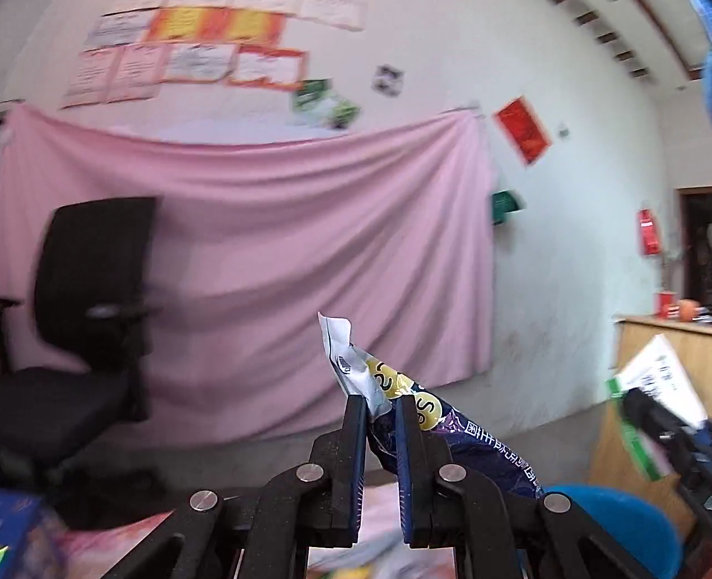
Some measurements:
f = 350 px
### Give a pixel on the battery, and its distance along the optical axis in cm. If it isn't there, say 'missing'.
missing

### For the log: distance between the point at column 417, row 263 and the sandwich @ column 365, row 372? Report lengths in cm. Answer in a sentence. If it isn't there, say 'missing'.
missing

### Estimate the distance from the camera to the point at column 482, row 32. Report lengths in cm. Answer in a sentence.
It's roughly 141.3 centimetres from the lens.

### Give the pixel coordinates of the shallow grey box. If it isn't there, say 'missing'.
missing

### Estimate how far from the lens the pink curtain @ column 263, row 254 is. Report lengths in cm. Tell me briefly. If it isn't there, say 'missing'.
Close to 103.7 centimetres.

